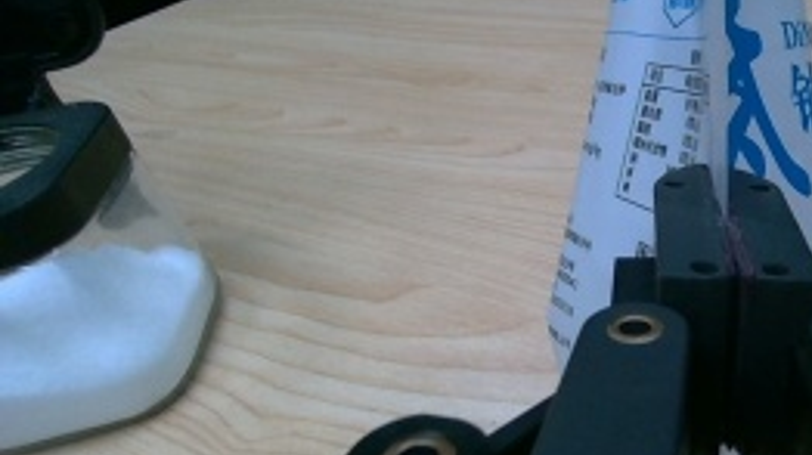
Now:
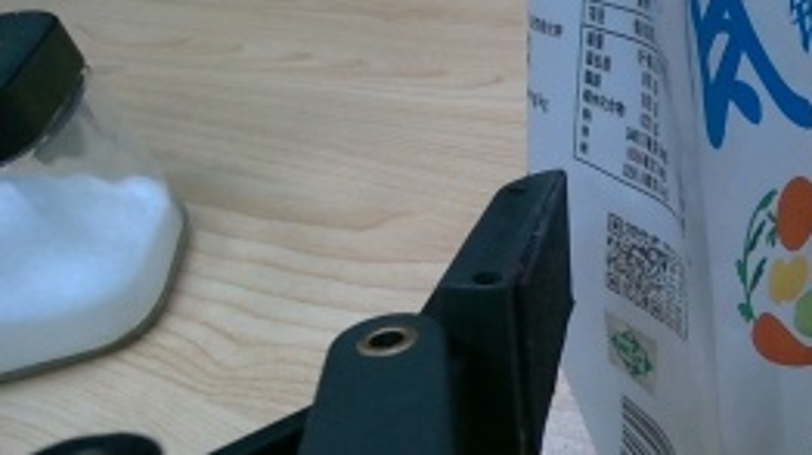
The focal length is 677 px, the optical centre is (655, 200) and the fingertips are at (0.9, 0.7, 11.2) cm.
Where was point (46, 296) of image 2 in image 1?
[85, 368]
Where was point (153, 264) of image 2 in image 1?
[185, 335]
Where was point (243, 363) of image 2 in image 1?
[261, 436]
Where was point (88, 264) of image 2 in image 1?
[125, 336]
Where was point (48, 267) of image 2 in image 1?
[88, 341]
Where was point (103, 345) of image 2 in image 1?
[136, 413]
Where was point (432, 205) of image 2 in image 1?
[448, 277]
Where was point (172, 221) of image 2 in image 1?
[204, 292]
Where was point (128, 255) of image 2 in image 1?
[162, 326]
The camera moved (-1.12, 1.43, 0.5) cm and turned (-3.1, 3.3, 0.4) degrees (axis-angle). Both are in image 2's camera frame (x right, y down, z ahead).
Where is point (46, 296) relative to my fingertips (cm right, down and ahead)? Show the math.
In image 1: (85, 368)
Lens distortion: small
Without the rotation = (85, 368) rotated by (3.1, -3.3, -0.4) degrees = (24, 342)
Disparity in y = 342 - 296 = 46 px
Pixels from centre = 342 - 200 = 142 px
Depth = (focal length × move down - pixels from centre × move ahead) / disparity = (677 × 1.43 - 142 × 0.5) / 46 = (968.11 - 71) / 46 = 897.11 / 46 = 19.5 cm
Right of the camera ≈ -17.8 cm
Down from the camera ≈ 2.8 cm
From the fingertips = (right, down, depth) - fingertips = (-17.8, 2.8, 19.5) - (0.9, 0.7, 11.2) = (-18.7, 2.1, 8.3) cm
Between the fingers? no
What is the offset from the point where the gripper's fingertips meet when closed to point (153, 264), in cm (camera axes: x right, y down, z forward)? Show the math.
In image 1: (185, 335)
Lens distortion: small
Without the rotation = (185, 335) rotated by (3.1, -3.3, -0.4) degrees = (131, 306)
Disparity in y = 306 - 264 = 42 px
Pixels from centre = 306 - 200 = 106 px
Depth = (focal length × move down - pixels from centre × move ahead) / disparity = (677 × 1.43 - 106 × 0.5) / 42 = (968.11 - 53) / 42 = 915.11 / 42 = 21.8 cm
Right of the camera ≈ -16.4 cm
Down from the camera ≈ 2.1 cm
From the fingertips = (right, down, depth) - fingertips = (-16.4, 2.1, 21.8) - (0.9, 0.7, 11.2) = (-17.3, 1.4, 10.6) cm
Between the fingers? no
